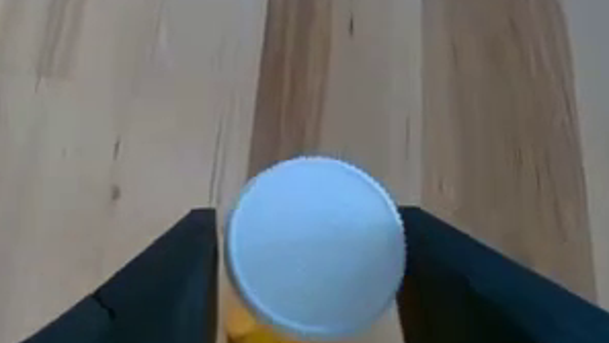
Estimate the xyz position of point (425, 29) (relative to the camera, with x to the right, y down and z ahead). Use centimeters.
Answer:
(3.4, -4.0, 18.9)

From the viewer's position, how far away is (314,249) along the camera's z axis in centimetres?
9.5

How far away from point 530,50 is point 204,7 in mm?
93

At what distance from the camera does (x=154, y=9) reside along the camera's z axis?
17.6 centimetres

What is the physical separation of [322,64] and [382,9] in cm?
2.6

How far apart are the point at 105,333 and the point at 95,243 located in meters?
0.091

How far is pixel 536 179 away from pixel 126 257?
0.106m

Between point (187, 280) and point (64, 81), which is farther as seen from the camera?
point (64, 81)

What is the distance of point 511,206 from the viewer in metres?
0.175

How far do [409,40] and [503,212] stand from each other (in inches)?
2.09

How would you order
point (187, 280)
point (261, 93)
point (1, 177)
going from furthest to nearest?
point (261, 93)
point (1, 177)
point (187, 280)

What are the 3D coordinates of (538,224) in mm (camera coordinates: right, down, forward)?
(59, 13, 174)

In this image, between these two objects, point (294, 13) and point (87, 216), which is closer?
point (87, 216)

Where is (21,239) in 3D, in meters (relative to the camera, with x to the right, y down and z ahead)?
(-0.065, 0.015, 0.149)

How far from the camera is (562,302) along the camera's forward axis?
75 millimetres

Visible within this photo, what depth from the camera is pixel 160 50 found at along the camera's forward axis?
171 mm

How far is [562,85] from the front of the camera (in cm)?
19.1

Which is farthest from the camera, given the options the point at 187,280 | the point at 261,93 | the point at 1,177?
the point at 261,93

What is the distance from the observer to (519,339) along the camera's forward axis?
0.069 metres

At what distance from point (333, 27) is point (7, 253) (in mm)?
102

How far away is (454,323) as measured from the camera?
8.4cm

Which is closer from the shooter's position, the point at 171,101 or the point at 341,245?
the point at 341,245

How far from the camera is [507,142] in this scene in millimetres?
181
